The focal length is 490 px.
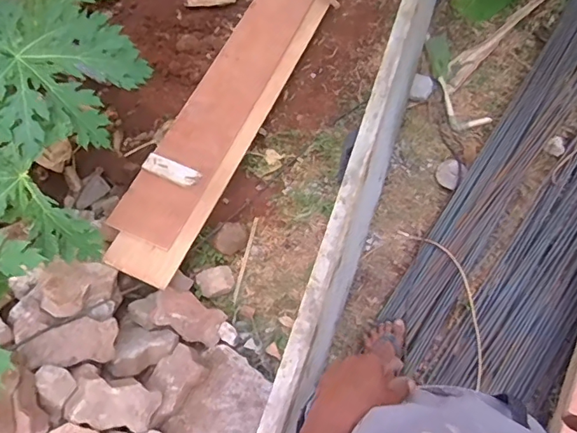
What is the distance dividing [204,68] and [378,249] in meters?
0.88

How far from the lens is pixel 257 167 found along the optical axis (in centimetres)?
159.4

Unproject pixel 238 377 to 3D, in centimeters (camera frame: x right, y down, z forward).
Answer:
(-13.1, 42.5, 130.7)

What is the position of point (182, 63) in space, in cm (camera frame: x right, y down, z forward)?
(-36.6, -53.0, 172.7)

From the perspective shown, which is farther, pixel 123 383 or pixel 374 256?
pixel 374 256

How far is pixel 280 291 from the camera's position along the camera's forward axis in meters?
1.46

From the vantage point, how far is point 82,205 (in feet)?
4.98

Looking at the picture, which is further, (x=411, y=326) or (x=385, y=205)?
(x=385, y=205)

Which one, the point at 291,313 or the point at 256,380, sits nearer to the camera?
the point at 256,380

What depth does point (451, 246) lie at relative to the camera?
4.552 feet

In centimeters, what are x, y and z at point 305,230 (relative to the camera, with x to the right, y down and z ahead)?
(5.3, 4.4, 150.4)

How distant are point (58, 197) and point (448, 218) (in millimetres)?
1168

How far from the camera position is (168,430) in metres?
1.28

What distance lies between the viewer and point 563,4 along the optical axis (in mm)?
1556

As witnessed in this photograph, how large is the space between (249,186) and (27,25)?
0.78 m

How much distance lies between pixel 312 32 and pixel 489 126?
0.68 m

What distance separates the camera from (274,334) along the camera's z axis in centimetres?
140.7

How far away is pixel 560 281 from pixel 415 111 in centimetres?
68.1

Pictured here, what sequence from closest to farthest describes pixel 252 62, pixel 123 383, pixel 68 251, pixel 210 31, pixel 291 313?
pixel 68 251, pixel 123 383, pixel 291 313, pixel 252 62, pixel 210 31

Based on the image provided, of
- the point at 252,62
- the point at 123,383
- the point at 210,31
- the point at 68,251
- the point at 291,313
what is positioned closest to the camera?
the point at 68,251

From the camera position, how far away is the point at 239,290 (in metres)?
1.47

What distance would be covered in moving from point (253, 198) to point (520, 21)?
1047 millimetres

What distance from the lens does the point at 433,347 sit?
1.31 metres
